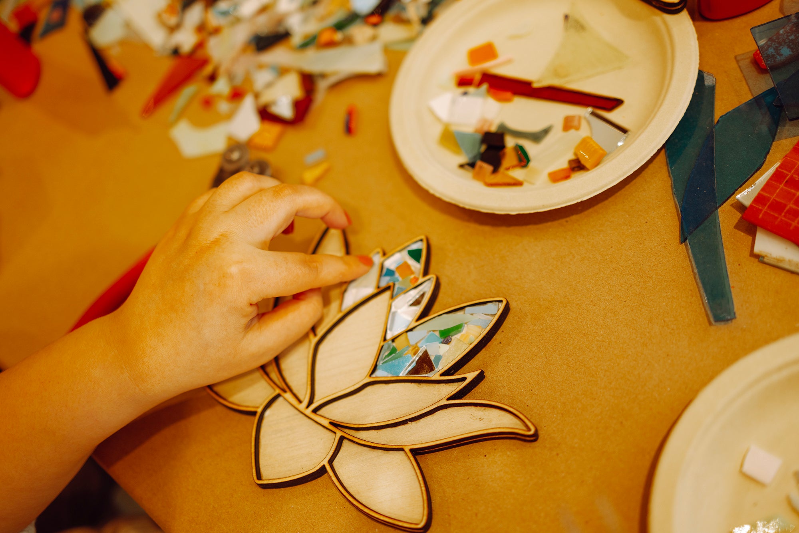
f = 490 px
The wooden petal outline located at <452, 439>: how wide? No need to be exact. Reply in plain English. Close to 27 millimeters.
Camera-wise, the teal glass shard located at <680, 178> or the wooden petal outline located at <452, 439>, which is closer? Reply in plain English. Looks like the wooden petal outline.
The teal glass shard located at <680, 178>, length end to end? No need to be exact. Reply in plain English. It measures roughly 166 millimeters.
